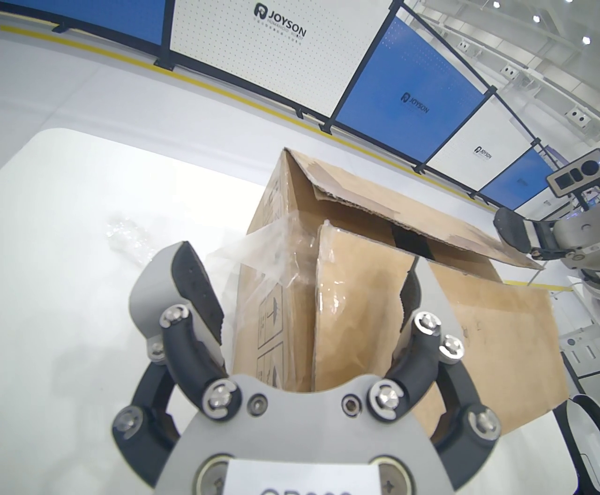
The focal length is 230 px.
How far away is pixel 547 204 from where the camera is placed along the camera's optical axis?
14.287 ft

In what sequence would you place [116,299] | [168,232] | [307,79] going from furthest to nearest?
[307,79] > [168,232] > [116,299]

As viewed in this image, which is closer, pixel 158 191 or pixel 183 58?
pixel 158 191

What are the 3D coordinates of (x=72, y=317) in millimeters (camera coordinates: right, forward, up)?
(-219, 196, -65)

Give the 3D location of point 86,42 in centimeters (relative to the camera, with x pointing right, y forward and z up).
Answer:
(-153.4, 135.7, 142.7)

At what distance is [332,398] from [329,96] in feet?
8.36

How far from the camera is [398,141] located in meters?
2.61

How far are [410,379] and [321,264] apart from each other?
0.07 m

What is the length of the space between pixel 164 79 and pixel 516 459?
95.63 inches

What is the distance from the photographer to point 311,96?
2084 millimetres

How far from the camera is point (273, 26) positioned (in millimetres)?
1606

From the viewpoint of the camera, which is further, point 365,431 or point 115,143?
point 115,143

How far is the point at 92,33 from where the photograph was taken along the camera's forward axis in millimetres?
1427

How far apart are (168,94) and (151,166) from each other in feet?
5.35

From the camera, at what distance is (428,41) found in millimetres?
1851

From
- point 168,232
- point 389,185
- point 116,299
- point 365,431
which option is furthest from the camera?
point 389,185

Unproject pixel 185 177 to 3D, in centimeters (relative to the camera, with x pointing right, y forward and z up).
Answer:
(-19.2, 35.1, 11.2)

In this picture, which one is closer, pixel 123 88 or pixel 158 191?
pixel 158 191

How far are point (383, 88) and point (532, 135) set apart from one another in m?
2.43

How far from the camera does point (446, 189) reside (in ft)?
10.70

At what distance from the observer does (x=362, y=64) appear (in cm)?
192.1

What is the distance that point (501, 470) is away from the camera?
0.962ft

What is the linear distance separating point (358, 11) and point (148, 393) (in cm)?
246.0
